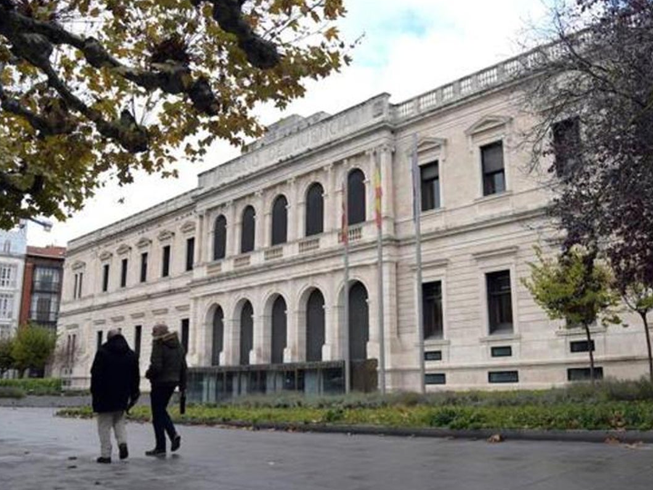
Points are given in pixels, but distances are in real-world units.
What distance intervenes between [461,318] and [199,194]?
1942cm

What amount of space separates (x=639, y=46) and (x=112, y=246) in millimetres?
45397

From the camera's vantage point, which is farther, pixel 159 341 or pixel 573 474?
pixel 159 341

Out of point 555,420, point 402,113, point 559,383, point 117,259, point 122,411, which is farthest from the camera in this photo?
point 117,259

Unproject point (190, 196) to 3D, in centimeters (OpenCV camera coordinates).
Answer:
(-841, -296, 4229)

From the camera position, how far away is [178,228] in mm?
42851

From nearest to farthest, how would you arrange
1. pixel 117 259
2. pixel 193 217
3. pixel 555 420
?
pixel 555 420 < pixel 193 217 < pixel 117 259

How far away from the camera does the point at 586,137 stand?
10771mm

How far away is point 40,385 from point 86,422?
31.7 meters

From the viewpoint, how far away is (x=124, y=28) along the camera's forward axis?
878 cm

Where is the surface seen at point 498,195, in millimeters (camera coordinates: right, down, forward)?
(6433, -1842, 25390)

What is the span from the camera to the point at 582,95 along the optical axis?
10442 millimetres

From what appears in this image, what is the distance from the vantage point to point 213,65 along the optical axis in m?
8.50

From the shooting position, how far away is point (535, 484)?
6906 millimetres

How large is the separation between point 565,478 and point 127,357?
5929 millimetres

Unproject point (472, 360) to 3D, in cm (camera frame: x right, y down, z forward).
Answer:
(540, 427, 2525)

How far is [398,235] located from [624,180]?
61.8 ft

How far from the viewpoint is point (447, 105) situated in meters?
27.3

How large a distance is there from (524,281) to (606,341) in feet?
12.1

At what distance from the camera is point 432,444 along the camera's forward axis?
1126 centimetres

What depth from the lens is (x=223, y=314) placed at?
3700 cm

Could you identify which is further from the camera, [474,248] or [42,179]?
[474,248]

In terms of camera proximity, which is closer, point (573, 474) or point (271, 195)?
point (573, 474)
